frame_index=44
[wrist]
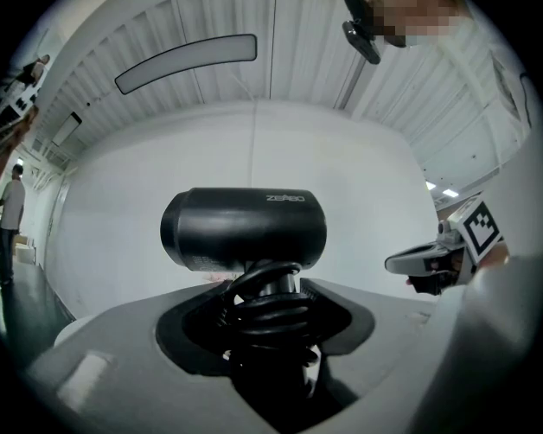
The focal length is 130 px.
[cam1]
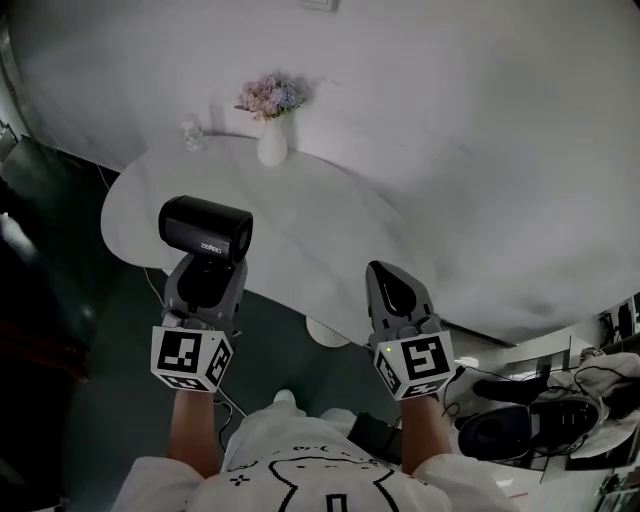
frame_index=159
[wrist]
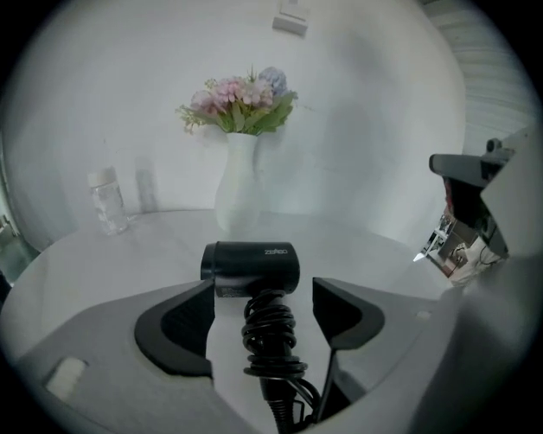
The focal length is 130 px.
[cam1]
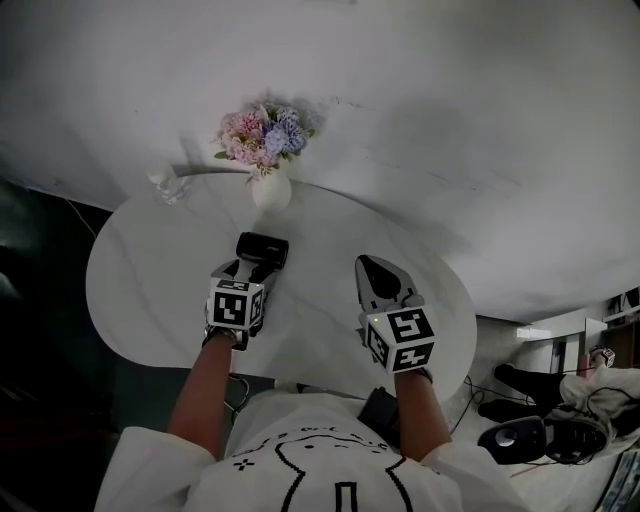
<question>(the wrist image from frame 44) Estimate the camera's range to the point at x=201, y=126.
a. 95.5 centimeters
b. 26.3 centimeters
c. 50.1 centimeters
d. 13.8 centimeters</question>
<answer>a. 95.5 centimeters</answer>
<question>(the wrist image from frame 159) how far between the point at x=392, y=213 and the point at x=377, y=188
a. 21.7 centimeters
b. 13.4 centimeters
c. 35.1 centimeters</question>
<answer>a. 21.7 centimeters</answer>
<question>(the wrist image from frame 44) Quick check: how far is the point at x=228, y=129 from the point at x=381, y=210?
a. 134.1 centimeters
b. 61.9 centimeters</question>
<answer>a. 134.1 centimeters</answer>
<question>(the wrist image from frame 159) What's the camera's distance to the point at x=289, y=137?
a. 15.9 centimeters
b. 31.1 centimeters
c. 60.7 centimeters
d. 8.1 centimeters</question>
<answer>b. 31.1 centimeters</answer>
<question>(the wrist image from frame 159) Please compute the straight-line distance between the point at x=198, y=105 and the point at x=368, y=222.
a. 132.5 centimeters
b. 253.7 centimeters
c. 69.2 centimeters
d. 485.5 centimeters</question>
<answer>c. 69.2 centimeters</answer>
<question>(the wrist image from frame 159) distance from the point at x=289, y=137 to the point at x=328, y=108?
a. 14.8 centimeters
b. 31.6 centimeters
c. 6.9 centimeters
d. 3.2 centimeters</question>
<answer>a. 14.8 centimeters</answer>
